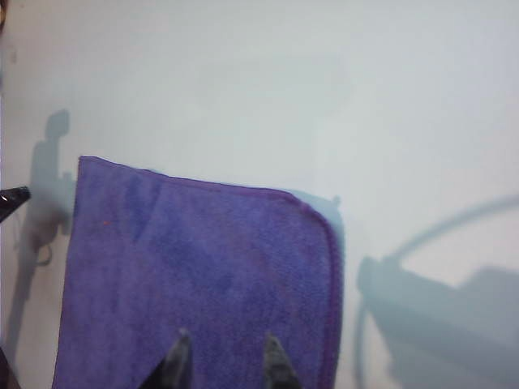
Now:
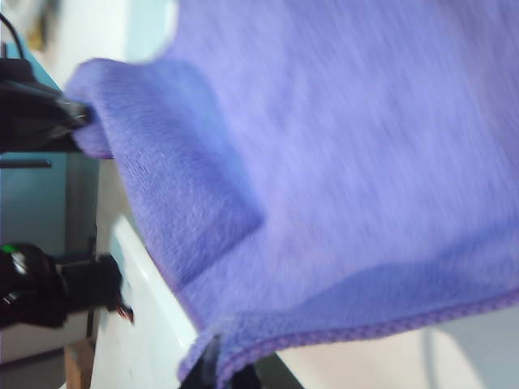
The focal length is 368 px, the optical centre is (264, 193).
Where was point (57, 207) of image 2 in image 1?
out of view
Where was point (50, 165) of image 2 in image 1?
out of view
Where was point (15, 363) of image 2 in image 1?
out of view
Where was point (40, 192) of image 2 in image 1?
out of view
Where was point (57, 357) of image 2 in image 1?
out of view
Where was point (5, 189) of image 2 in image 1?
out of view
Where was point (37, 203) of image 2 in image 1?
out of view
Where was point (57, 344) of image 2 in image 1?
out of view
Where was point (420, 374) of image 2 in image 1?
out of view
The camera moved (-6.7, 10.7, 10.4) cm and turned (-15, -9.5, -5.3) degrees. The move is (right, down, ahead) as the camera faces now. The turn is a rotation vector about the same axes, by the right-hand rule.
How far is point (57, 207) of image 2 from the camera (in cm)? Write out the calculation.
In image 1: out of view, so can't triangulate
Estimated depth ≈ 318.8 cm
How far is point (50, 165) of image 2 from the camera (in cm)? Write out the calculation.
In image 1: out of view, so can't triangulate
Estimated depth ≈ 300.4 cm
